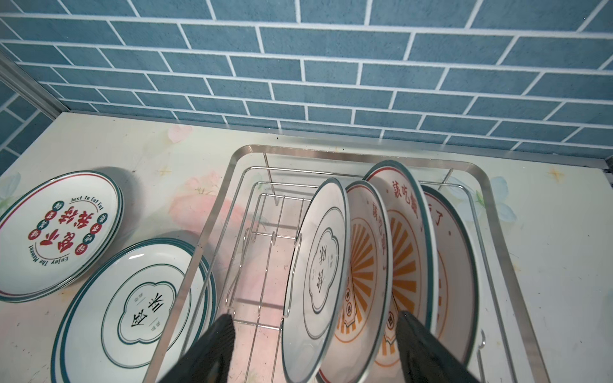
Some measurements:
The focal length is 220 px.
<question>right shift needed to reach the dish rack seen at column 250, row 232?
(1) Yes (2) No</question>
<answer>2</answer>
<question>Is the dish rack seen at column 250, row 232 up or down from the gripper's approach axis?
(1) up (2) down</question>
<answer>2</answer>
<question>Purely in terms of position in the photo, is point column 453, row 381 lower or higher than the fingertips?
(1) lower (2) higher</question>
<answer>1</answer>
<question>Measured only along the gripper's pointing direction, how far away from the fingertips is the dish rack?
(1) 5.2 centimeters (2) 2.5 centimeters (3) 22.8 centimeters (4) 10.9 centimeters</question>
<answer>3</answer>
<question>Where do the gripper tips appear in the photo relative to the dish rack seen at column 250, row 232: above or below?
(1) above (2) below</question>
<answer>2</answer>
